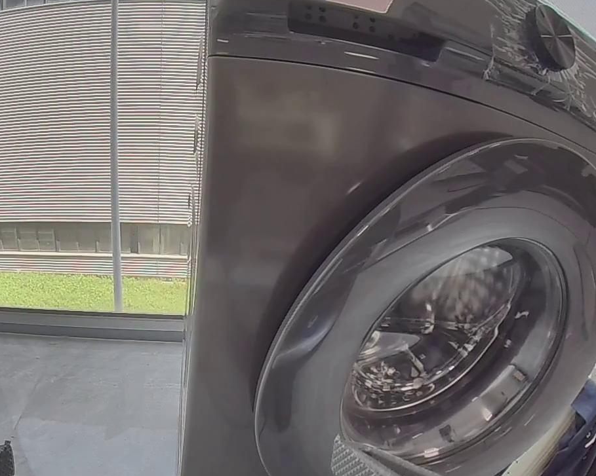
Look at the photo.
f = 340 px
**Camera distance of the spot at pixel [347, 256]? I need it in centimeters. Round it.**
25

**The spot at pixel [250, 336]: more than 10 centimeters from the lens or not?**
yes

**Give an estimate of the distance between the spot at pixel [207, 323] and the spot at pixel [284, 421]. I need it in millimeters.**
119

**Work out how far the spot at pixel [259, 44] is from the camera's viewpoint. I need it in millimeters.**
219

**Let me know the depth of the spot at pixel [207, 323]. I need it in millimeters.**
273

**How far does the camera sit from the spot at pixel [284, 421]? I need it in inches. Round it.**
12

